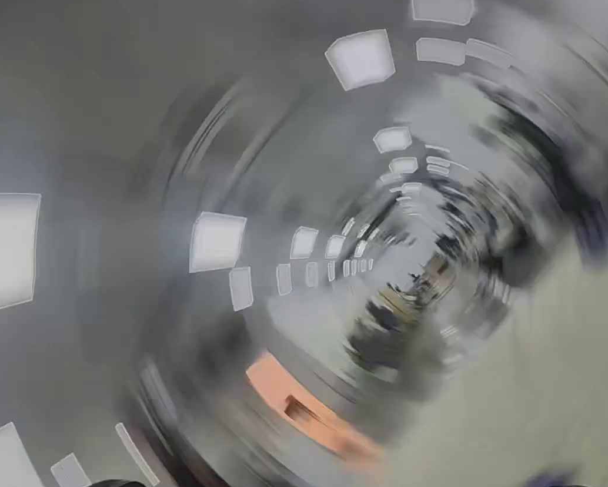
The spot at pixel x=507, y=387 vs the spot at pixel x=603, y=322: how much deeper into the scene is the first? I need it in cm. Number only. 18
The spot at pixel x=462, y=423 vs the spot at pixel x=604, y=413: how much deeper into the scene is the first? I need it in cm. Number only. 41
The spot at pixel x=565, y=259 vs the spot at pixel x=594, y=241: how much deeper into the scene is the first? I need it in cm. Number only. 14
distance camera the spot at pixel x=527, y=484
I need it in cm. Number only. 32
